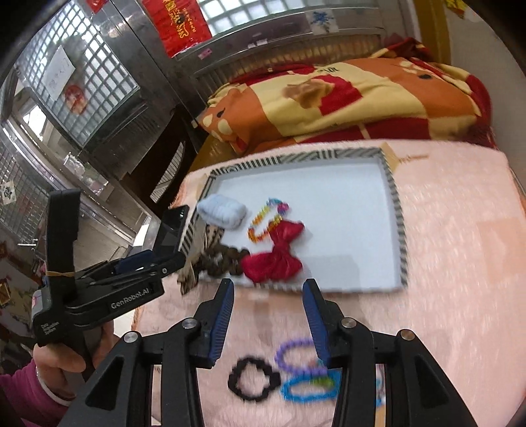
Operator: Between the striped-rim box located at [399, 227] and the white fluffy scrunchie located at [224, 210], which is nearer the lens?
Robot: the striped-rim box
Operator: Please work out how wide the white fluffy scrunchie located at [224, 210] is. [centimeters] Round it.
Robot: My estimate is 5 cm.
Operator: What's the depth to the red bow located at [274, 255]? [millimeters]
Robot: Around 266 mm.
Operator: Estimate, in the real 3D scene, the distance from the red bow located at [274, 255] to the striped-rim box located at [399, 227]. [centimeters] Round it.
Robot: Close to 17 cm.
